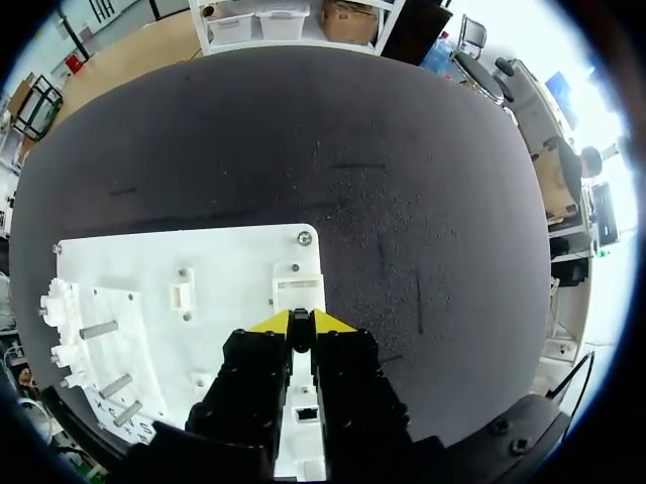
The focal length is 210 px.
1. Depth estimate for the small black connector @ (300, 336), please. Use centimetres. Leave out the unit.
9.3
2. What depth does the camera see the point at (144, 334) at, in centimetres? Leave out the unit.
11.4
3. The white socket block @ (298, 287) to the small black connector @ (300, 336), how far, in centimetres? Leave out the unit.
3.0
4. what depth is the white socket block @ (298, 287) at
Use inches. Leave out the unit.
4.6
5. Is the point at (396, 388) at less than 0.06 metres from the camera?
no
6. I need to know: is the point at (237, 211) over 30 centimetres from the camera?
no
